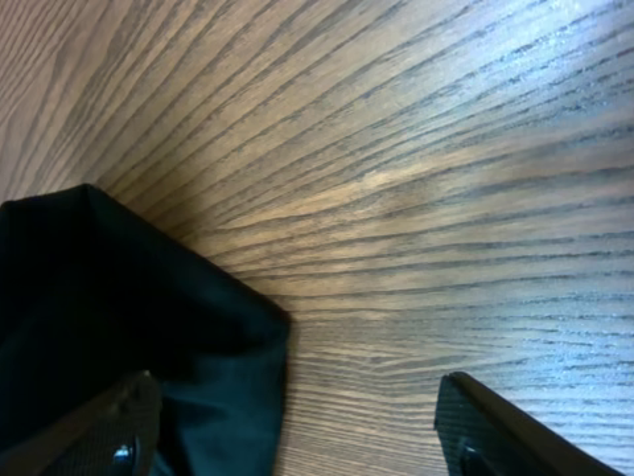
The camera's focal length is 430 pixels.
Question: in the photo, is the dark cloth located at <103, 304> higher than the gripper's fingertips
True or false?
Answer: true

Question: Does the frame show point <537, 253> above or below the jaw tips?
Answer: above

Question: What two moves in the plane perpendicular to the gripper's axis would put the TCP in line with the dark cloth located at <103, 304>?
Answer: left 10.4 cm / down 5.7 cm

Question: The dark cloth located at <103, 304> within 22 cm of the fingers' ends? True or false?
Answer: true

